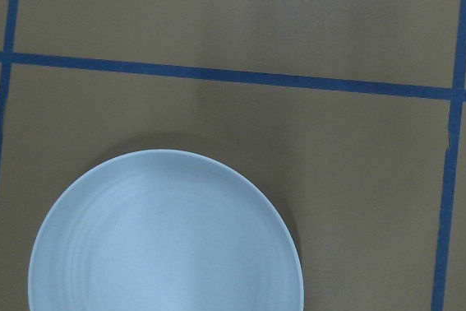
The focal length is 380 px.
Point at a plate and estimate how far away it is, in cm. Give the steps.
Location: (162, 240)
Endpoints: (36, 239), (291, 239)
Size in pixels = 291 - 36 = 255 px
Physical size: about 21.7 cm
Depth = focal length * physical size / size in pixels = 380 * 21.7 / 255 = 32.3 cm
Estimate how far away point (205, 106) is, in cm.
34.0
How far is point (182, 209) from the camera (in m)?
0.34
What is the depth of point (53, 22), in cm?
35.1
